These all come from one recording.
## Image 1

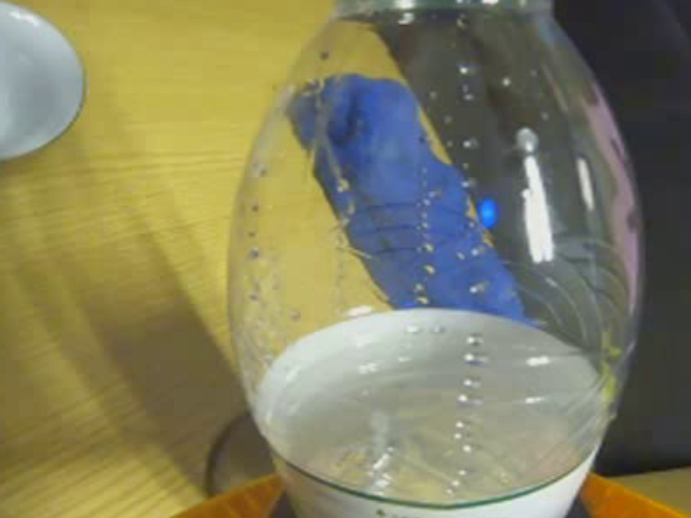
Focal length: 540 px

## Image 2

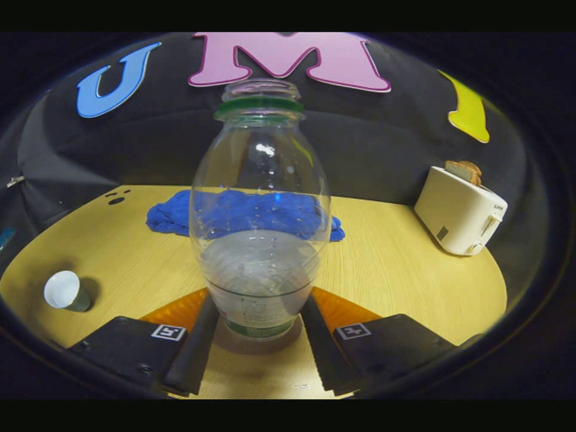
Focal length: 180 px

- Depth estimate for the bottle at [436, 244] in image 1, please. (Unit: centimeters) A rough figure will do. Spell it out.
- seven centimetres
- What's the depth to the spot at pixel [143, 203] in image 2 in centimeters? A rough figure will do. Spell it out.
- thirty-four centimetres
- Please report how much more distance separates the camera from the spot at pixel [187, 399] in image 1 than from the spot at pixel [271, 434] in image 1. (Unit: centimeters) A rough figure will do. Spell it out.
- eleven centimetres
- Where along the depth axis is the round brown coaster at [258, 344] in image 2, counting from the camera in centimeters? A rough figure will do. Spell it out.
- twelve centimetres
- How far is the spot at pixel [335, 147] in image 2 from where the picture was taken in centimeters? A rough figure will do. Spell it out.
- thirty-nine centimetres
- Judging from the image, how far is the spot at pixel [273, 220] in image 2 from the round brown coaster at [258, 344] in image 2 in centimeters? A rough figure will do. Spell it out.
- fourteen centimetres
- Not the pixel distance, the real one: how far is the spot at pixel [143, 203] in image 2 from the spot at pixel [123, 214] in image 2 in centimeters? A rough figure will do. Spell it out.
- seven centimetres
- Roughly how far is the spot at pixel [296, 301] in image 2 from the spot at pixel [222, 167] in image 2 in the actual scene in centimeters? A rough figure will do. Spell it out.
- nine centimetres
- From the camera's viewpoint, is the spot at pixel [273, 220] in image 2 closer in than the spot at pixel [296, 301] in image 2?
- yes
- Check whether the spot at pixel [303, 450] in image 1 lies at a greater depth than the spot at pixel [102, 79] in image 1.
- no
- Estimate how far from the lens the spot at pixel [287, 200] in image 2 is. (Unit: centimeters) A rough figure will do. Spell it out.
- seven centimetres
